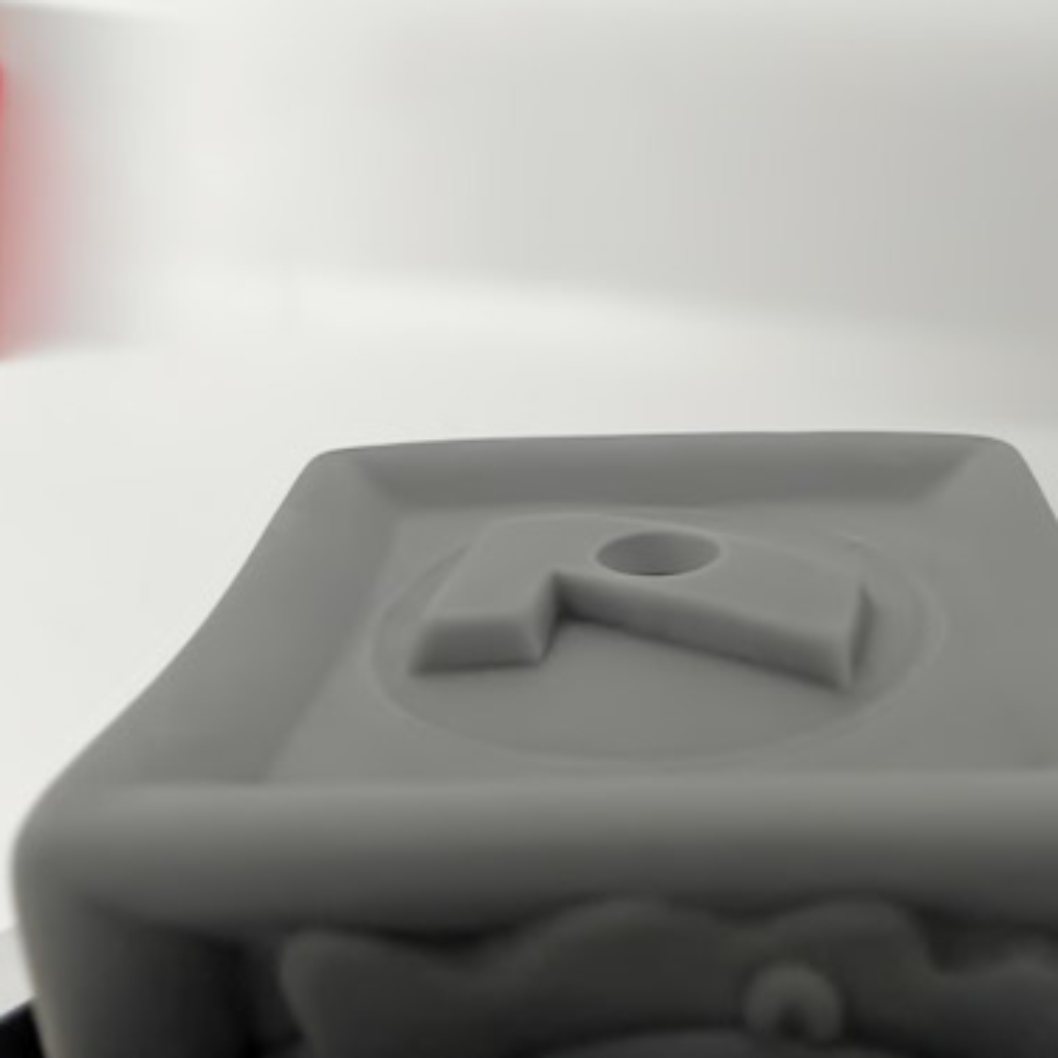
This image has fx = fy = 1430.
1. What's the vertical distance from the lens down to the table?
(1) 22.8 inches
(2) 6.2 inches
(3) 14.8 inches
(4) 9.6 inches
(4)
